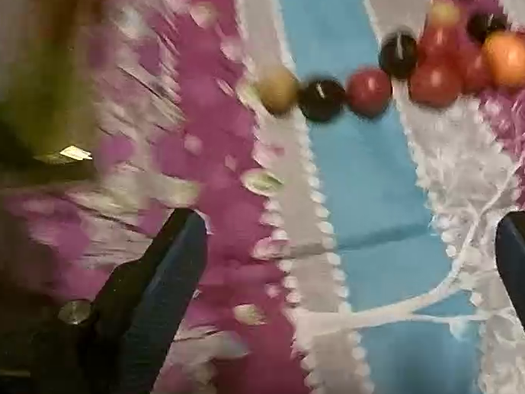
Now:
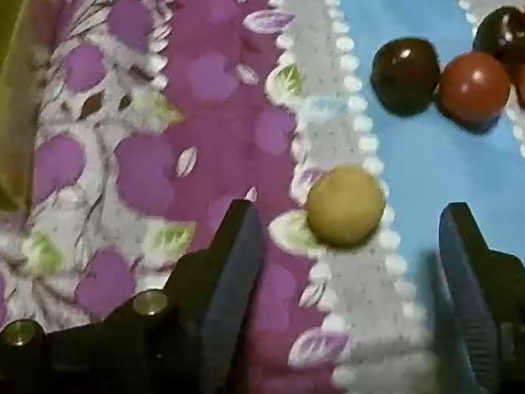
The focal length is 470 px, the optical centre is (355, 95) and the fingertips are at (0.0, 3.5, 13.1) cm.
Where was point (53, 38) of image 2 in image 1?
[97, 67]
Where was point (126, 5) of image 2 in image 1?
[143, 43]
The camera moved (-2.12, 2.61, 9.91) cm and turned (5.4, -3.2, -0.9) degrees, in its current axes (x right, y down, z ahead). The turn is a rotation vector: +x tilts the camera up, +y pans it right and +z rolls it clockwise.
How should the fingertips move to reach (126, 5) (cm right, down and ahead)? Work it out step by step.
In image 1: (143, 43)
Lens distortion: large, but it mostly cancels out here
Corrected for the turn = (143, 43) rotated by (-5.4, 3.2, 0.9) degrees = (176, 85)
Parallax in y = 85 − 5 = 80 px
Pixels from centre = 85 − 95 = -10 px
Depth = (focal length × move down − pixels from centre × move ahead) ÷ parallax = (470 × 2.61 − (-10) × 9.91) ÷ 80 = (1226.7 − (-99.1)) ÷ 80 = 1325.8 ÷ 80 = 16.6 cm
Right of the camera ≈ -9.0 cm
Down from the camera ≈ -3.5 cm
From the fingertips = (right, down, depth) − fingertips = (-9.0, -3.5, 16.6) − (0.0, 3.5, 13.1) = (-9.0, -7.0, 3.5) cm
Would closing now pinch that exact spot? no
